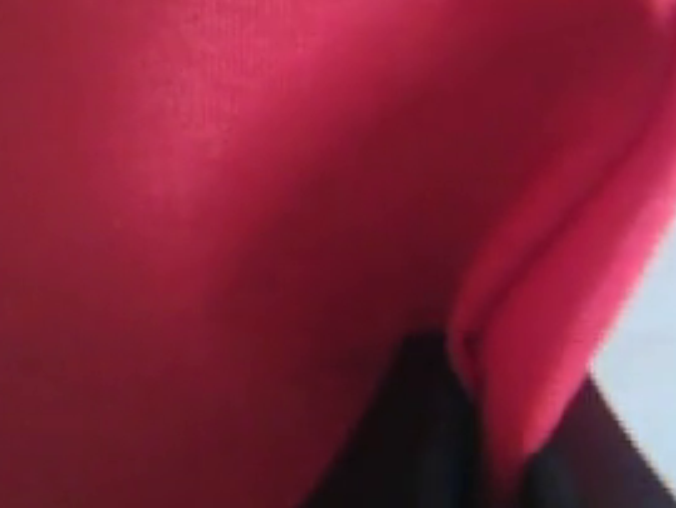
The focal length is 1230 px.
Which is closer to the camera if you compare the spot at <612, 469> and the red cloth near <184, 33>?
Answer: The spot at <612, 469>.
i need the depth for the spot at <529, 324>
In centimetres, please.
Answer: 11.4 cm.
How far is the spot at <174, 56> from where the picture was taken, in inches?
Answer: 4.5 in.
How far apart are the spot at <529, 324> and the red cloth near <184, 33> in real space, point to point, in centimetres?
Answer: 4.1 cm.
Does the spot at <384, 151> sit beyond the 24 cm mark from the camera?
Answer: No.
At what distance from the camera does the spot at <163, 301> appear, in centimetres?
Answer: 12.8 cm.
